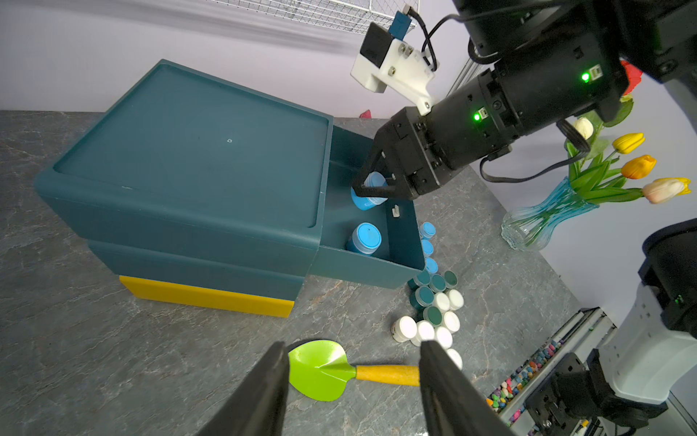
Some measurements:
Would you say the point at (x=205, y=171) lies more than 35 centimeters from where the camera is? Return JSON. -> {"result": false}
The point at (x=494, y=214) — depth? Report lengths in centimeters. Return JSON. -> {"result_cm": 72.5}
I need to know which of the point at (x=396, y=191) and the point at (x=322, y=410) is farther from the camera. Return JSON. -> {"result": "point at (x=322, y=410)"}
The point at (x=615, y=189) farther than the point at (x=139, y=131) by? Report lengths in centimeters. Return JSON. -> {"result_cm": 26.9}
